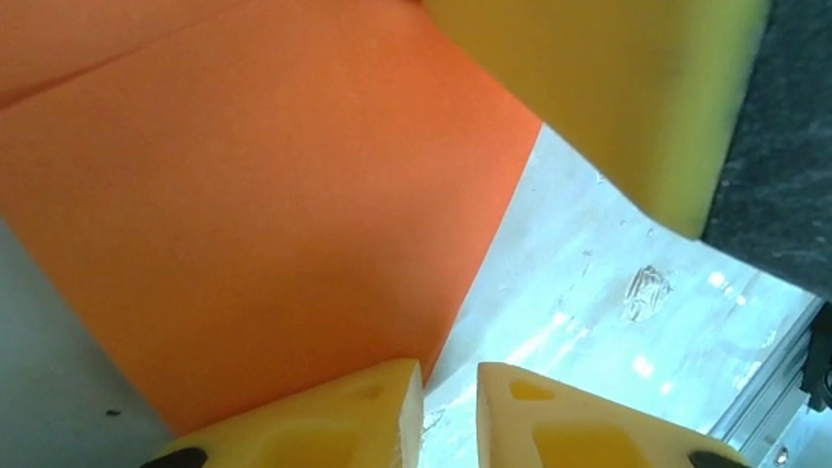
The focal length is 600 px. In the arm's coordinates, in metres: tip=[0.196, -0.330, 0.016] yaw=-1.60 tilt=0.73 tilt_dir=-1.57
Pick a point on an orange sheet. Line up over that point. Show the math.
Orange sheet: at (235, 143)
Spot straight below the gripper: (433, 377)
Error right in the picture ≈ -0.025 m
Error up in the picture ≈ 0.047 m
Picture right, in the arm's axes = (cos(yaw), sin(yaw)) = (cos(-1.60), sin(-1.60)) = (-0.029, -1.000)
Picture up, in the arm's axes = (-sin(yaw), cos(yaw)) = (1.000, -0.029)
Move = error right × picture right + error up × picture up = -0.025 × (-0.029, -1.000) + 0.047 × (1.000, -0.029) = (0.048, 0.024) m
New position = tip + move = (0.196, -0.330) + (0.048, 0.024) = (0.244, -0.306) m
Distance to move = √(0.048² + 0.024²) = 0.054 m
Lined up before moving (within 0.02 m)? 0.054 ≥ 0.02, so no
